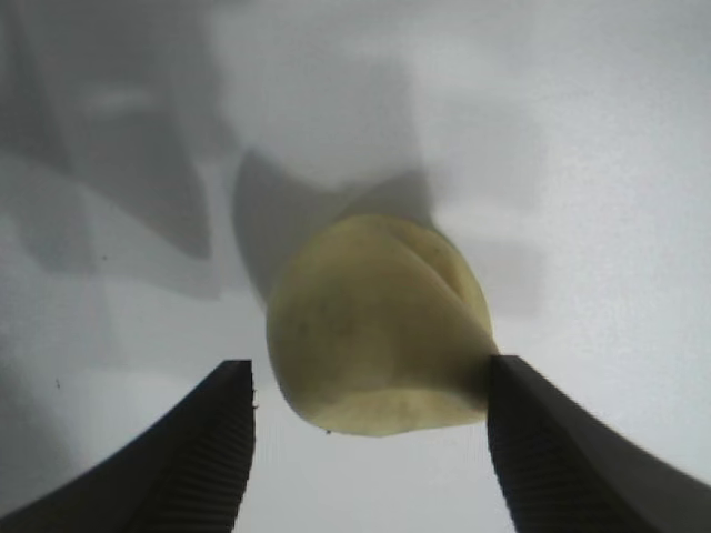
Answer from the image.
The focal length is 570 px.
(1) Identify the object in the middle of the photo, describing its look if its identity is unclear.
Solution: A roundish, yellowish object with a fold
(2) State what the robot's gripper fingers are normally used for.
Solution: They are used for grasping and holding objects.
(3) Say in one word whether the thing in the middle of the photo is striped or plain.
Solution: Plain
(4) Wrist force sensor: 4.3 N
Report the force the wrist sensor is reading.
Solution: 4.3 N
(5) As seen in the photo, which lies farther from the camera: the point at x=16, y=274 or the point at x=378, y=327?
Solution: The point at x=16, y=274
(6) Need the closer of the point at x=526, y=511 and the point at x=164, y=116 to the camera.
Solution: The point at x=526, y=511
